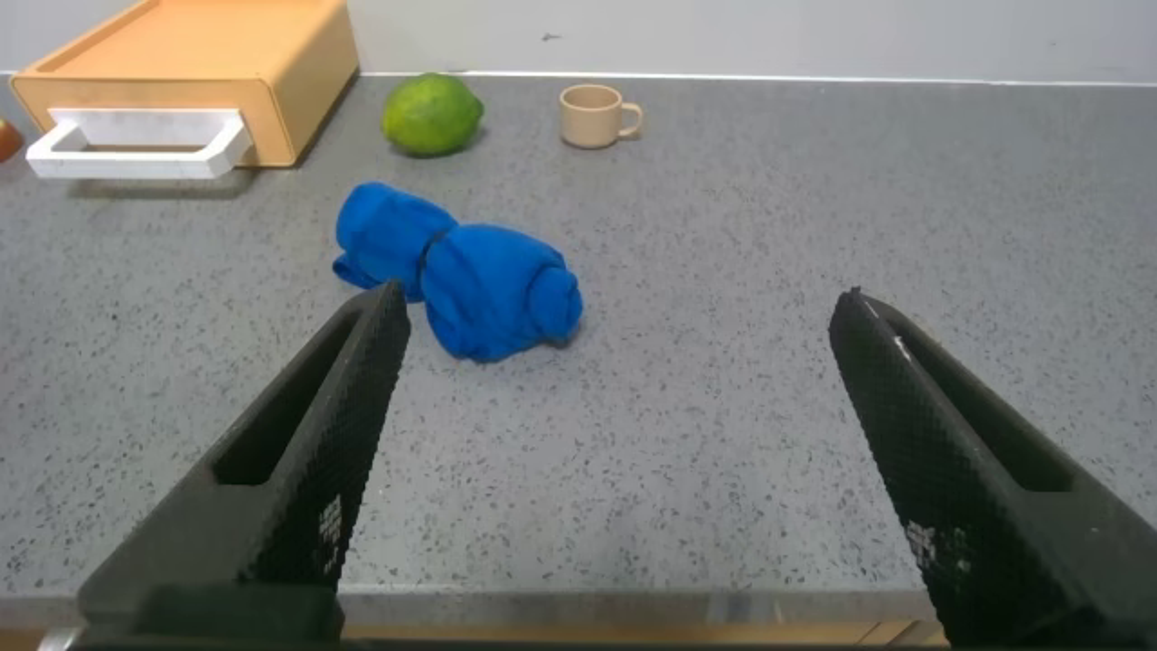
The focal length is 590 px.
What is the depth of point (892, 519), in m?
0.28
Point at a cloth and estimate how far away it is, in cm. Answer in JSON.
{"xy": [496, 286], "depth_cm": 32.7}
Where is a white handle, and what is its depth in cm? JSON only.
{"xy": [131, 127], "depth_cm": 46.4}
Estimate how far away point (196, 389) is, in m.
0.33
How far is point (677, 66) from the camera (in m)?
0.64
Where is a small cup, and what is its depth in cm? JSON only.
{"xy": [592, 102], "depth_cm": 53.4}
